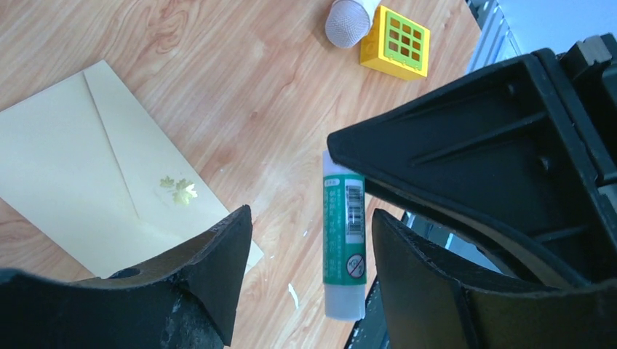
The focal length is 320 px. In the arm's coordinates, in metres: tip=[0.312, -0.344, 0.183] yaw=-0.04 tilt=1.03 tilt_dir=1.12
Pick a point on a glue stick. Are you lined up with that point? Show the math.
Glue stick: at (343, 182)
Spot straight below the gripper: (311, 214)
Error right in the picture ≈ 0.005 m
Error up in the picture ≈ 0.015 m
Picture right, in the arm's axes = (cos(yaw), sin(yaw)) = (cos(-0.04), sin(-0.04)) = (0.999, -0.040)
Picture up, in the arm's axes = (-sin(yaw), cos(yaw)) = (0.040, 0.999)
Move = error right × picture right + error up × picture up = 0.005 × (0.999, -0.040) + 0.015 × (0.040, 0.999) = (0.006, 0.015) m
New position = tip + move = (0.312, -0.344) + (0.006, 0.015) = (0.318, -0.329) m
Length of the move = √(0.006² + 0.015²) = 0.016 m
Lined up (within 0.02 m)? 0.016 < 0.02, so yes
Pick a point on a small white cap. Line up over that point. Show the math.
Small white cap: at (345, 308)
Spot straight below the gripper: (311, 214)
Error right in the picture ≈ 0.002 m
Error up in the picture ≈ -0.037 m
Picture right, in the arm's axes = (cos(yaw), sin(yaw)) = (cos(-0.04), sin(-0.04)) = (0.999, -0.040)
Picture up, in the arm's axes = (-sin(yaw), cos(yaw)) = (0.040, 0.999)
Move = error right × picture right + error up × picture up = 0.002 × (0.999, -0.040) + (-0.037) × (0.040, 0.999) = (0.001, -0.037) m
New position = tip + move = (0.312, -0.344) + (0.001, -0.037) = (0.313, -0.381) m
Length of the move = √(0.001² + (-0.037)²) = 0.037 m
Already lined up (within 0.02 m)? 0.037 ≥ 0.02, so no
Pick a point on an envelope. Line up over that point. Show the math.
Envelope: at (101, 183)
Spot straight below the gripper: (311, 214)
Error right in the picture ≈ -0.084 m
Error up in the picture ≈ 0.012 m
Picture right, in the arm's axes = (cos(yaw), sin(yaw)) = (cos(-0.04), sin(-0.04)) = (0.999, -0.040)
Picture up, in the arm's axes = (-sin(yaw), cos(yaw)) = (0.040, 0.999)
Move = error right × picture right + error up × picture up = -0.084 × (0.999, -0.040) + 0.012 × (0.040, 0.999) = (-0.083, 0.015) m
New position = tip + move = (0.312, -0.344) + (-0.083, 0.015) = (0.229, -0.329) m
Length of the move = √((-0.083)² + 0.015²) = 0.084 m
Already lined up (within 0.02 m)? 0.084 ≥ 0.02, so no
